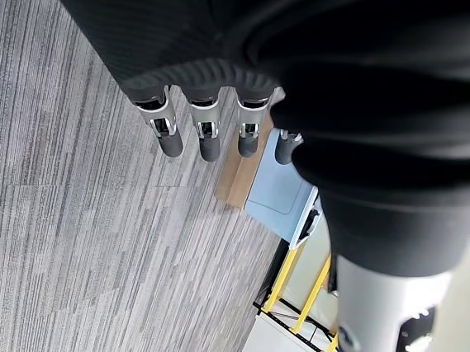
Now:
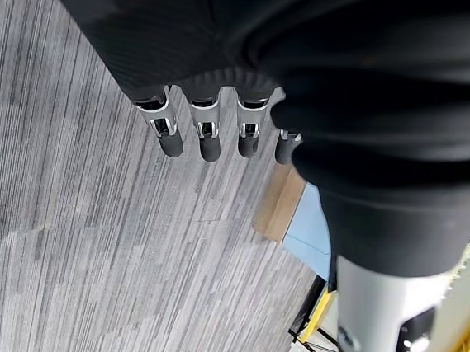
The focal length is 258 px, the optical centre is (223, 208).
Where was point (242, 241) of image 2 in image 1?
[204, 210]
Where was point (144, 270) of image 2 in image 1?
[97, 239]
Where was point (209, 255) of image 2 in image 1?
[170, 225]
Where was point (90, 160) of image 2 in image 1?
[20, 101]
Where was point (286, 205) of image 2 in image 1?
[246, 171]
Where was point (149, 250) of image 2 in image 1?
[102, 216]
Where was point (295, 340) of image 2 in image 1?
[259, 312]
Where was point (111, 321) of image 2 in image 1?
[63, 297]
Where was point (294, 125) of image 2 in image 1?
on the gripper
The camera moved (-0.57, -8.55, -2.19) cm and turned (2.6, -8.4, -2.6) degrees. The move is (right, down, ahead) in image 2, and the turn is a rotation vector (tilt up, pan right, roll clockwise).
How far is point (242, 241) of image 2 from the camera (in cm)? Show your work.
Same point in image 1: (204, 210)
Lens distortion: small
With the camera's turn undone = (204, 210) rotated by (-2.6, 8.4, 2.6) degrees = (242, 222)
Disparity in y = 222 − 241 = -19 px
Pixels from centre = 222 − 208 = 14 px
Depth = (focal length × move down − pixels from centre × move ahead) ÷ disparity = (258 × (-8.55) − 14 × (-2.19)) ÷ (-19) = (-2205.9 − (-30.66)) ÷ (-19) = -2175.24 ÷ (-19) = 114.5 cm
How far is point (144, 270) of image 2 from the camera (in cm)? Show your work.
Same point in image 1: (97, 239)
Lens distortion: small
With the camera's turn undone = (97, 239) rotated by (-2.6, 8.4, 2.6) degrees = (139, 244)
Disparity in y = 244 − 270 = -26 px
Pixels from centre = 244 − 208 = 36 px
Depth = (focal length × move down − pixels from centre × move ahead) ÷ disparity = (258 × (-8.55) − 36 × (-2.19)) ÷ (-26) = (-2205.9 − (-78.84)) ÷ (-26) = -2127.06 ÷ (-26) = 81.8 cm
